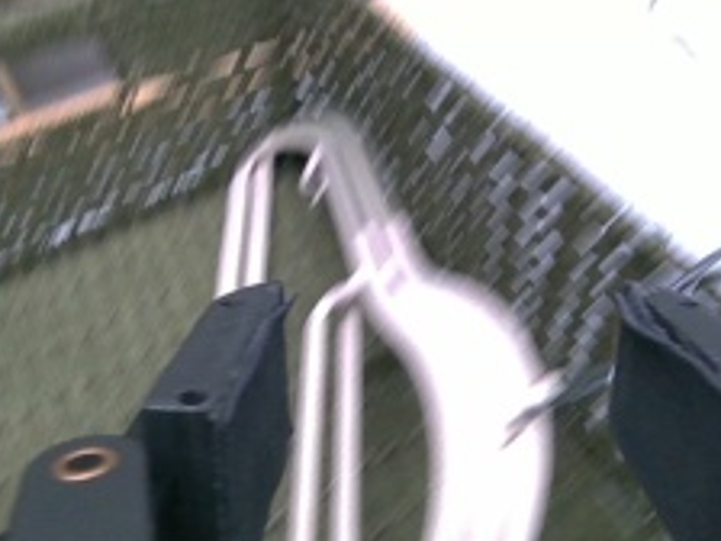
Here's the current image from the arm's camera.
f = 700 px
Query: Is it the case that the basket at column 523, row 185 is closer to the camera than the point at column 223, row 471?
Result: no
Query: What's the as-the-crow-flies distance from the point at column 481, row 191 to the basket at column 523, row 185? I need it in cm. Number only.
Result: 2.7
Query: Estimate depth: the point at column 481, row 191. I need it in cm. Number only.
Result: 24.3
